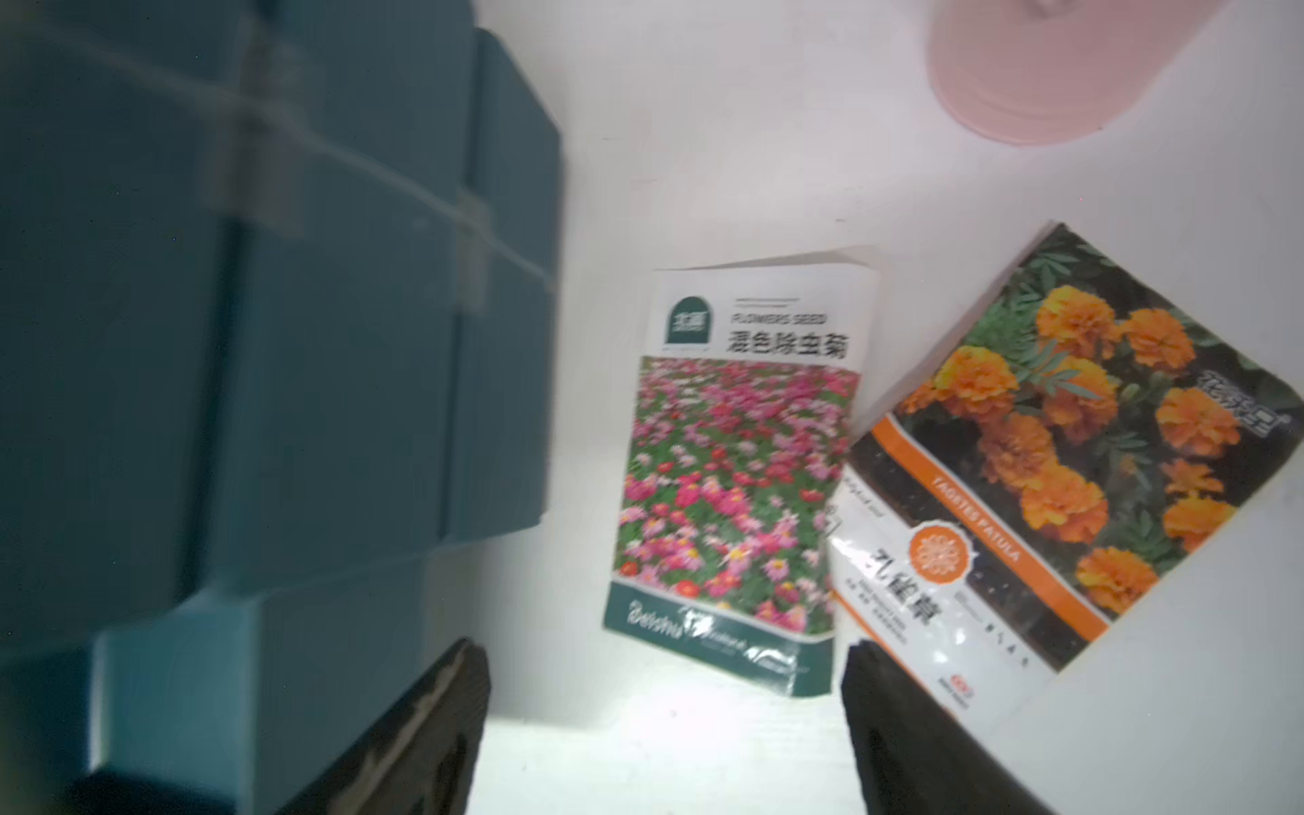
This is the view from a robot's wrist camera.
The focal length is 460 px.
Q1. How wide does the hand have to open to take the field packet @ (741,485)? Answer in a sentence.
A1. To grasp the field packet @ (741,485), the gripper must open about 9.6 cm.

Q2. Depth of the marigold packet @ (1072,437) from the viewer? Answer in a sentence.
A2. The distance between the lens and the marigold packet @ (1072,437) is 18.2 cm.

